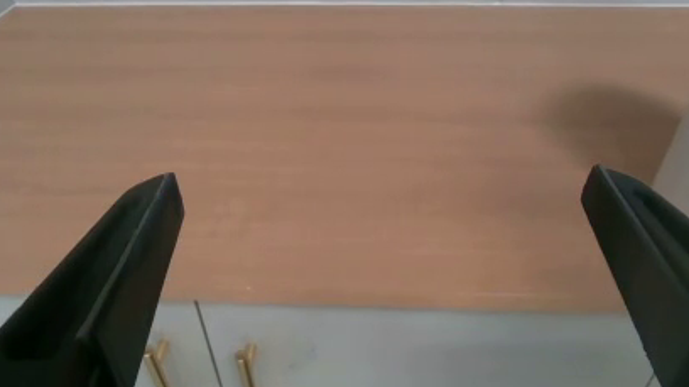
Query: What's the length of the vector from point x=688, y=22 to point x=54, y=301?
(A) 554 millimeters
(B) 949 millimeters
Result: B
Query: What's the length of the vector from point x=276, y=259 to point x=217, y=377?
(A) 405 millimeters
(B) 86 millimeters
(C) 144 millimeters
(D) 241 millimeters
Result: C
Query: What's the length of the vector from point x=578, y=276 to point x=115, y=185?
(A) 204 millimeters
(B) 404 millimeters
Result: B
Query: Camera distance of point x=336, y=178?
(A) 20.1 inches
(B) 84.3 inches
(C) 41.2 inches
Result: A
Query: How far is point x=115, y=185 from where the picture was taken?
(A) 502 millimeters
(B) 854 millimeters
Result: A
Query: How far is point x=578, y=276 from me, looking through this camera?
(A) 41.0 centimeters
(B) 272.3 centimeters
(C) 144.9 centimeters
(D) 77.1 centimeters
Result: A
